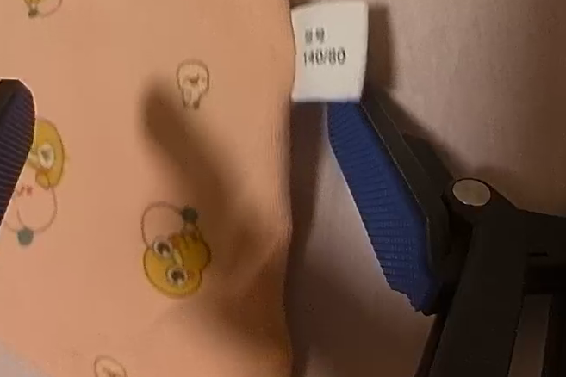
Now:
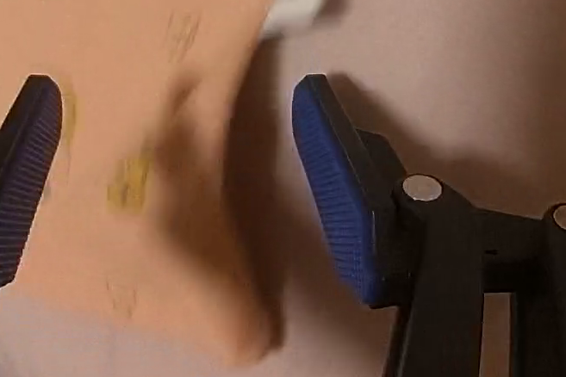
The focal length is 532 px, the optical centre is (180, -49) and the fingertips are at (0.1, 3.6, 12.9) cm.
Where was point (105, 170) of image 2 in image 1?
[101, 215]
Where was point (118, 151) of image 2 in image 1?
[117, 200]
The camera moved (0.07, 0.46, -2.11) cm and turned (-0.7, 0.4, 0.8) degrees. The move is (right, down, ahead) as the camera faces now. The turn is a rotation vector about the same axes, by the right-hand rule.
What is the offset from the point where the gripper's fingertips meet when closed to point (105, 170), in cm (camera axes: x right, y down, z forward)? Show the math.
Same point in image 1: (101, 215)
Lens distortion: too large to triangulate
Estimated depth ≈ 16.5 cm
Right of the camera ≈ -2.5 cm
Down from the camera ≈ 7.3 cm
Offset = (right, down, depth) − fingertips = (-2.5, 7.3, 16.5) − (0.1, 3.6, 12.9) = (-2.6, 3.7, 3.6) cm
Would the fingertips close on that exact spot? no
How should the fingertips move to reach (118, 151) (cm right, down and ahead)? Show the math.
Same point in image 1: (117, 200)
Lens distortion: too large to triangulate
Estimated depth ≈ 16.4 cm
Right of the camera ≈ -2.0 cm
Down from the camera ≈ 6.5 cm
Offset = (right, down, depth) − fingertips = (-2.0, 6.5, 16.4) − (0.1, 3.6, 12.9) = (-2.1, 2.9, 3.5) cm
Would the fingertips close on that exact spot? no
